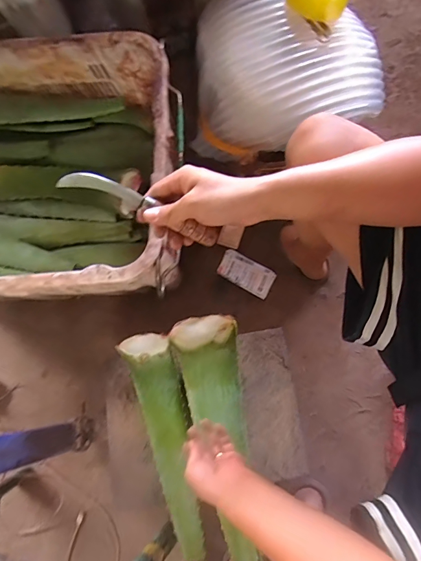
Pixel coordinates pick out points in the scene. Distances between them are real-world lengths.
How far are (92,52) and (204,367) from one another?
0.65m

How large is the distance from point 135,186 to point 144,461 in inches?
22.07

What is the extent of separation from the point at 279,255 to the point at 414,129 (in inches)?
22.59

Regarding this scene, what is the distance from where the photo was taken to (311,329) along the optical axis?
2.980ft

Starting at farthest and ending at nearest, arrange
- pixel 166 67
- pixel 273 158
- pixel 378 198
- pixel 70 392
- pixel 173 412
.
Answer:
1. pixel 70 392
2. pixel 273 158
3. pixel 173 412
4. pixel 166 67
5. pixel 378 198

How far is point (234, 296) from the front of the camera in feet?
3.08

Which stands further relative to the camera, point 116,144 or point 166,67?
point 116,144

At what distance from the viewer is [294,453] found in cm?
78.9

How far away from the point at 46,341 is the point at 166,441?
1.435 ft

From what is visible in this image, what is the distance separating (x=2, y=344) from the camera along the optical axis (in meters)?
1.02

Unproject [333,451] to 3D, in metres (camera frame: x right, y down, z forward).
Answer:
(0.281, 0.386, 0.834)

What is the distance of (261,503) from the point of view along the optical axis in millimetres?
483

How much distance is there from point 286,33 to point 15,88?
1.942 feet

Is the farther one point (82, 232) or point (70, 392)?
point (70, 392)

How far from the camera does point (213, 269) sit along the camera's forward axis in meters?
0.94

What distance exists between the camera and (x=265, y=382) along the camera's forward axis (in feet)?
2.63

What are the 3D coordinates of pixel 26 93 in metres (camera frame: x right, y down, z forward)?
(-0.402, -0.415, 0.860)

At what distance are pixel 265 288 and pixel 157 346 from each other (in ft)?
1.03

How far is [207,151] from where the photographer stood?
0.93 metres

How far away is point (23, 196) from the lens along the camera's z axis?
85.0 centimetres

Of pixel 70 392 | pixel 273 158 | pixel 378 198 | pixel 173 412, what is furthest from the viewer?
pixel 70 392

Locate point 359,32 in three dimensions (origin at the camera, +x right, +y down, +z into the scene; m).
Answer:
(0.310, -0.515, 0.723)

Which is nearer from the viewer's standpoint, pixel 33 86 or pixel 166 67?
pixel 166 67
